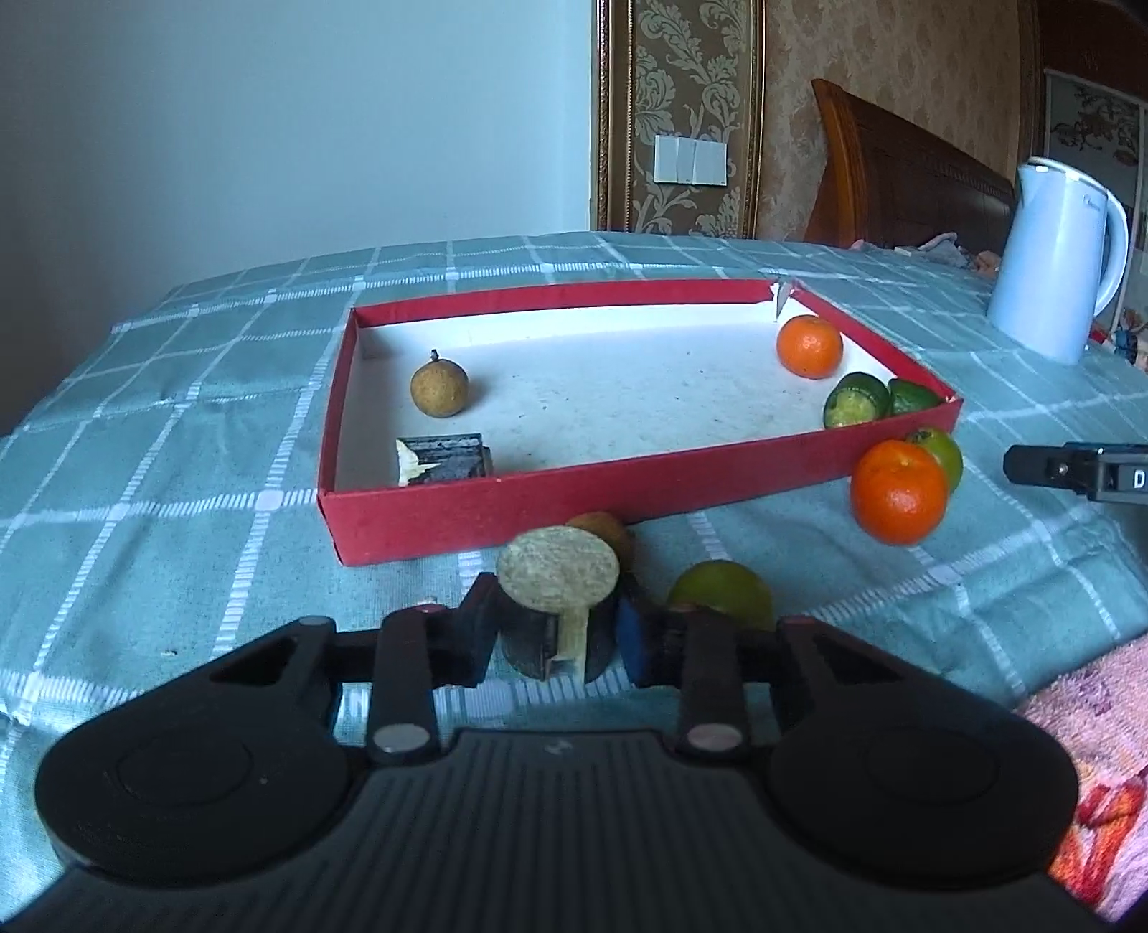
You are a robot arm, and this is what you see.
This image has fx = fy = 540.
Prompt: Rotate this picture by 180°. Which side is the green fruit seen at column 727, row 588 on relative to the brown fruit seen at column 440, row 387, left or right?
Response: Left.

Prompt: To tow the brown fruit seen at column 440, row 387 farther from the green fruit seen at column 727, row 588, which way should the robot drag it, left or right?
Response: Left.

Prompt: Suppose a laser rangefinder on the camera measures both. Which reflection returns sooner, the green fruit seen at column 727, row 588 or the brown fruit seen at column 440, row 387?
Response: The green fruit.

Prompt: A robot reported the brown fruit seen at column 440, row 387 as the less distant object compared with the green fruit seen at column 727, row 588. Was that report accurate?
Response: No.

